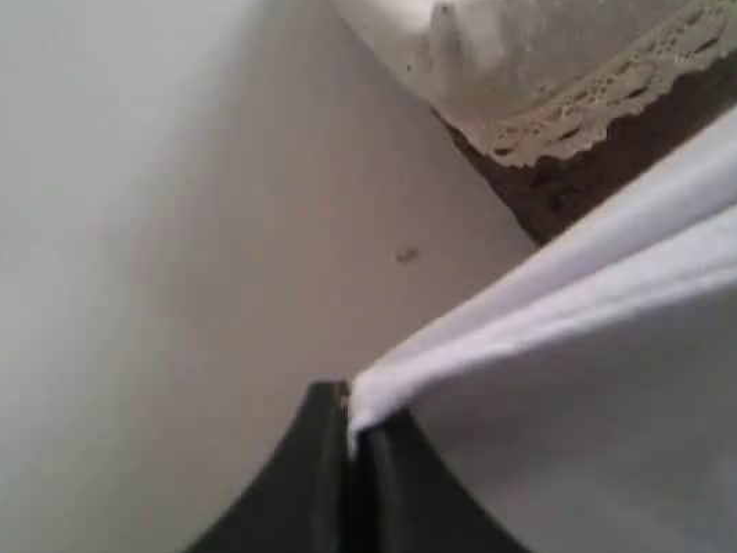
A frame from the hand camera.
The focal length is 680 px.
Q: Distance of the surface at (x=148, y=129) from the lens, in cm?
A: 40.0 centimetres
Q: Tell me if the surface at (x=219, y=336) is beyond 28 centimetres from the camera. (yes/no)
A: Yes
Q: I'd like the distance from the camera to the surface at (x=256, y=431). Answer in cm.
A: 54.1 centimetres
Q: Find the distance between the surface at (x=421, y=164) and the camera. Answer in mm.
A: 481 millimetres
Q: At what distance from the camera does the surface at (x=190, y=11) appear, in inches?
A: 14.9 inches
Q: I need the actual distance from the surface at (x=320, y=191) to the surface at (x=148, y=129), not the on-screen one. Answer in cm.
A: 12.0 centimetres
